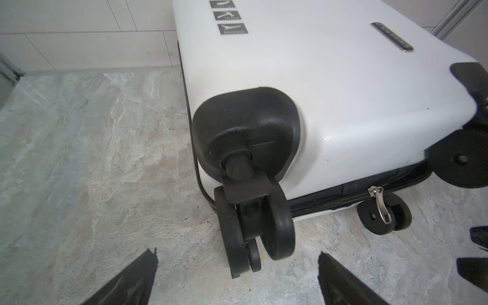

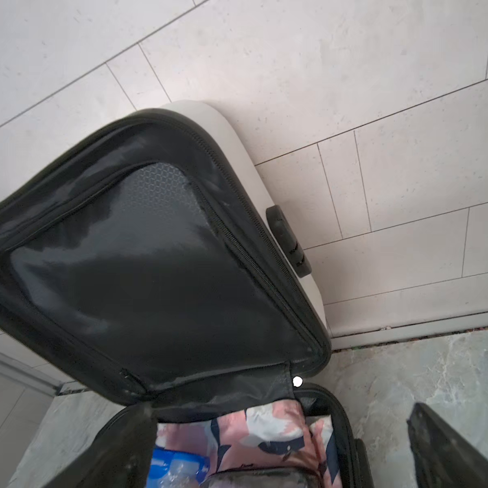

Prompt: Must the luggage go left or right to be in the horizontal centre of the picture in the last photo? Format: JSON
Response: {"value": "right"}

